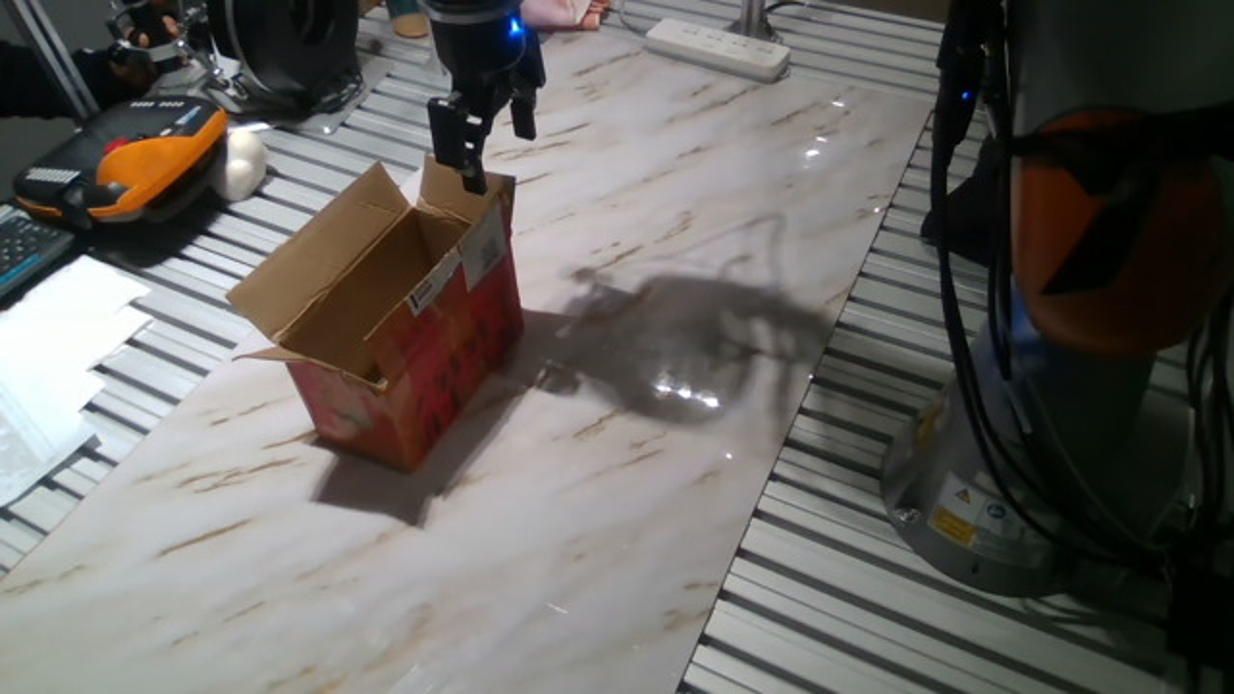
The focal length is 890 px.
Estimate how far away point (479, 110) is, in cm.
75.7
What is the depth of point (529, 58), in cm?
81.0
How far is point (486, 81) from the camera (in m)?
0.750
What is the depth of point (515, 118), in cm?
84.9
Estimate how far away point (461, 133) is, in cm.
73.7
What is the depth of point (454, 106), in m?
0.719
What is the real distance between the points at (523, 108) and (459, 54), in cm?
12.7
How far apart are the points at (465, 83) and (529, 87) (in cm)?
8.6
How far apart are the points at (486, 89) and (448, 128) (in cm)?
5.0
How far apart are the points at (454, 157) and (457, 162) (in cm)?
0.7
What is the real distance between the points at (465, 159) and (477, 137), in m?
0.023
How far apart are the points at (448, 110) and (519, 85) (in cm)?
9.4
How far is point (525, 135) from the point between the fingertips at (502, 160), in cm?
4.2
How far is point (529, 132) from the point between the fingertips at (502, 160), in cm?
4.3
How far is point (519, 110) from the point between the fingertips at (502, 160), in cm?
5.1
